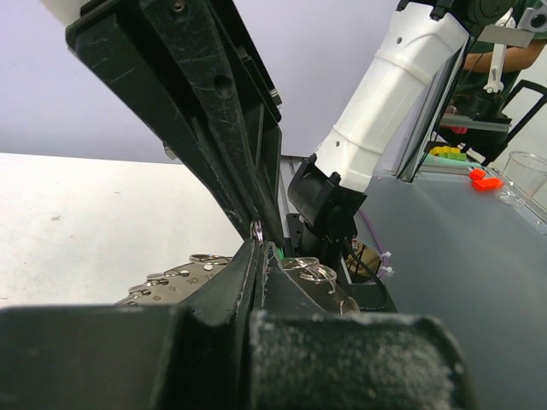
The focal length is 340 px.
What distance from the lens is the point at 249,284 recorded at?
9.4 cm

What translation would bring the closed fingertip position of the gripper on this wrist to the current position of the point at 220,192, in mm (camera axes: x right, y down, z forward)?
(-19, -25, 11)

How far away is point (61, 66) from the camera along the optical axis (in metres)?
0.586

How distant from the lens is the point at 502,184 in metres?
0.712

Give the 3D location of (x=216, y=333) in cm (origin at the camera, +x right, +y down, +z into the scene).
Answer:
(-0.7, 1.6, 4.3)

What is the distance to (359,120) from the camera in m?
0.363

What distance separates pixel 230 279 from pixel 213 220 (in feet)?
1.471

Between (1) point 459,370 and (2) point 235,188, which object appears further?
(2) point 235,188

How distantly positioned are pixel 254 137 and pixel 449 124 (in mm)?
1227

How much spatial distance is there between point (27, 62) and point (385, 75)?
1.977 ft

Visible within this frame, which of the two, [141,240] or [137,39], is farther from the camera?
[141,240]

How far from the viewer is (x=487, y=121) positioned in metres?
1.208

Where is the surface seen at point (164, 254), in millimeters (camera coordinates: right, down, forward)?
(-149, 63, 467)

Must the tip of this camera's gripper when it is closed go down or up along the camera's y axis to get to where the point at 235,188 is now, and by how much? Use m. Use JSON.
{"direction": "up", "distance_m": 0.027}

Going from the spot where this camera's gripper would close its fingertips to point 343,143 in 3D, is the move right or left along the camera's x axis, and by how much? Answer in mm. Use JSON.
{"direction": "right", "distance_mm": 85}

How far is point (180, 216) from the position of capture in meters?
0.537

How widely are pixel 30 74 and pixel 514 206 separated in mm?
981

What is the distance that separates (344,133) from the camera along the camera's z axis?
37.6 centimetres

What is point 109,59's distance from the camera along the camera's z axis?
135 millimetres

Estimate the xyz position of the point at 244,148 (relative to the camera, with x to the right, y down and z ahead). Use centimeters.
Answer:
(-1.2, -2.8, 15.5)

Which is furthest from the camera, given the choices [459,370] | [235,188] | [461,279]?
[461,279]

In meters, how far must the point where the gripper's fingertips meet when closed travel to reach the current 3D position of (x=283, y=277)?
0.050

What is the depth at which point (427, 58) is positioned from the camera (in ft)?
1.086

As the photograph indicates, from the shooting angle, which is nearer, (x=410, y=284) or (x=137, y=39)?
(x=137, y=39)

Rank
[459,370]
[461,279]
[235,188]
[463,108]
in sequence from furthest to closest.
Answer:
[463,108] → [461,279] → [235,188] → [459,370]

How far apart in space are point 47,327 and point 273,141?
0.577 ft

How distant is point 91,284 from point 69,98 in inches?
15.62
